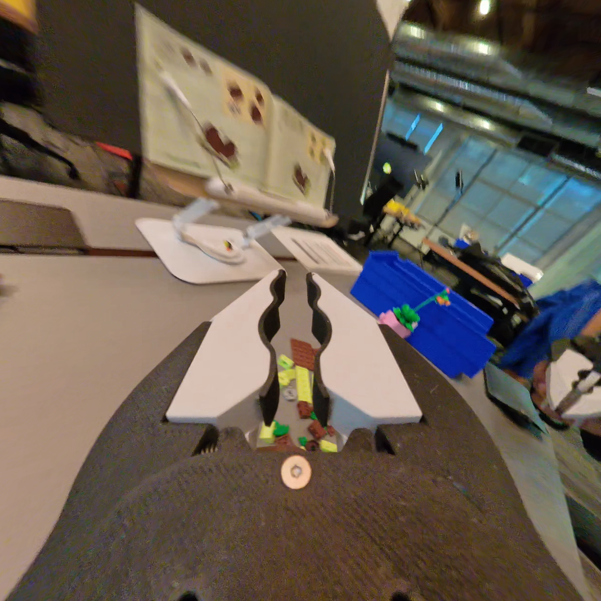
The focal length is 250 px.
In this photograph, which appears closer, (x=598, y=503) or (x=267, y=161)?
(x=267, y=161)

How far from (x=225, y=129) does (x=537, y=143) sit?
274.64 inches

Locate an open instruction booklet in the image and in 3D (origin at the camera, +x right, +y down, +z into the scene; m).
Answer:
(234, 130), at (-0.070, -0.180, 0.266)

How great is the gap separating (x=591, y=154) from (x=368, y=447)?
23.442 feet

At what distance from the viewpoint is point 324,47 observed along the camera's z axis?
32.7cm

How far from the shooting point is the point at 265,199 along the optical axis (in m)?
0.308

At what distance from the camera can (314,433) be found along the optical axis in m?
0.247

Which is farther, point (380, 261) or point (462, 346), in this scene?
point (380, 261)

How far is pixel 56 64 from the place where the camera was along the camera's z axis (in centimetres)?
17.0

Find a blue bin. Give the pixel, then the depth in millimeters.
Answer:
[432,325], 484 millimeters

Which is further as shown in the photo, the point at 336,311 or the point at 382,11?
the point at 382,11

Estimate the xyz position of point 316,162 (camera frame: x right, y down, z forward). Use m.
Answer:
(0.024, -0.209, 0.381)

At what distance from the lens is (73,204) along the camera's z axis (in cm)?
35.7

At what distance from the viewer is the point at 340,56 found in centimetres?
35.1

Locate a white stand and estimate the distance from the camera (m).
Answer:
[201, 260], 0.394 m

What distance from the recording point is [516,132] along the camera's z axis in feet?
16.204

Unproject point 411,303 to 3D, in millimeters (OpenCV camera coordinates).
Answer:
(220, 7, 501)

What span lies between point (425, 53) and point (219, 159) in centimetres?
593.1

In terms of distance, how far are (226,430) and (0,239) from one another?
0.360 m

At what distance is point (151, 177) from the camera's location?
232.8 cm
